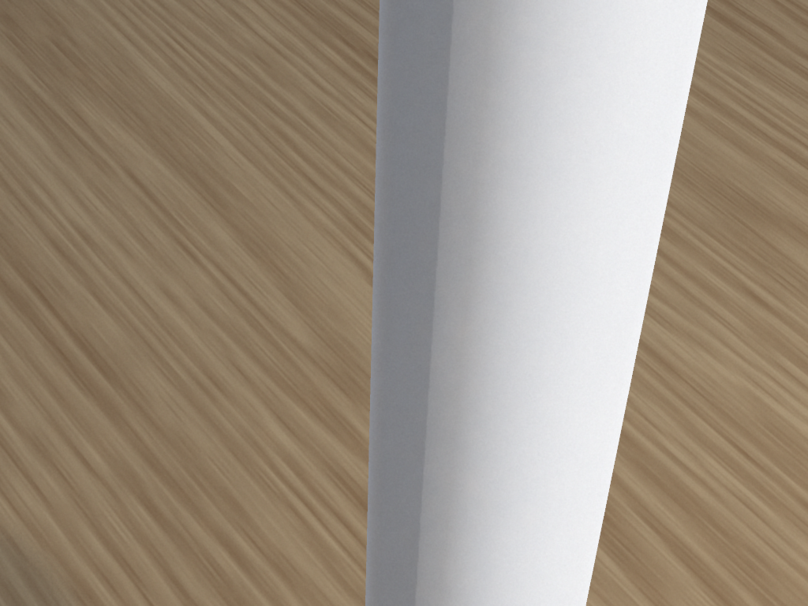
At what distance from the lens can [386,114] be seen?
0.698ft

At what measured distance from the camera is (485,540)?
25.5 cm

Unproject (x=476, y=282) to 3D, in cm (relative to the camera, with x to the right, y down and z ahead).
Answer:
(1.1, -0.3, 21.5)

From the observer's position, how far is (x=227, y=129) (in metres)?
0.95

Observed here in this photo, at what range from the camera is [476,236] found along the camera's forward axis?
8.24 inches

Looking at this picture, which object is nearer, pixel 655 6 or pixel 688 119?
pixel 655 6

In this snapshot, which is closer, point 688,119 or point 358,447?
point 358,447

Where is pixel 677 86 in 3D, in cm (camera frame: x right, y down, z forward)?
(3.8, -3.0, 20.1)

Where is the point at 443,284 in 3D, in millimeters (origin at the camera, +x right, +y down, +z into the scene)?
(6, -3, 218)

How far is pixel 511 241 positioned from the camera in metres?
0.21

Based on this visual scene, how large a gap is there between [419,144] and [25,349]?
2.179 ft

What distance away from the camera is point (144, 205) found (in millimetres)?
907

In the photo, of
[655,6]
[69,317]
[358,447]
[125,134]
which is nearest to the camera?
[655,6]

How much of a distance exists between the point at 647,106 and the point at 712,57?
841 millimetres

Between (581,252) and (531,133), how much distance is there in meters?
0.02

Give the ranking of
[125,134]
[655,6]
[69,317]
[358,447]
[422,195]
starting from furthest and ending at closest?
[125,134] → [69,317] → [358,447] → [422,195] → [655,6]

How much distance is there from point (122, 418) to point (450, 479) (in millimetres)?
578

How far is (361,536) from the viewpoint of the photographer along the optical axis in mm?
753

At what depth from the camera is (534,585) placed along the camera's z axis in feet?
0.88

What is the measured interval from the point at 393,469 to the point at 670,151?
80 millimetres

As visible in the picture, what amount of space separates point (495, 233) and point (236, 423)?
606mm

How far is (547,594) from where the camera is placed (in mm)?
271

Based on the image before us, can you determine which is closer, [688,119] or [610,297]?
[610,297]
